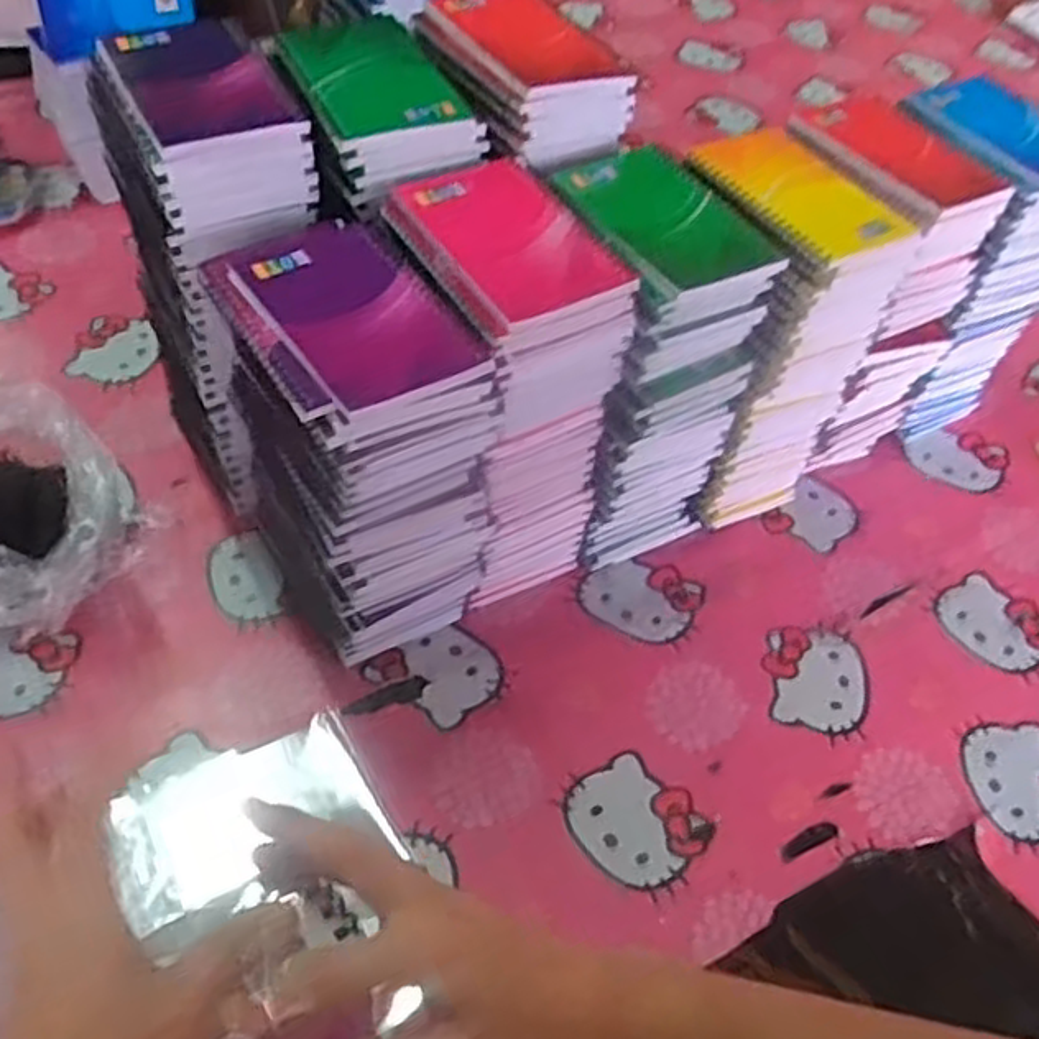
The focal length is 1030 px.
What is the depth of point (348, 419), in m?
0.56
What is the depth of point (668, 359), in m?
0.64
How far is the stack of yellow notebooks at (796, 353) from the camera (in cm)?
71.5
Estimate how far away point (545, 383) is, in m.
0.61
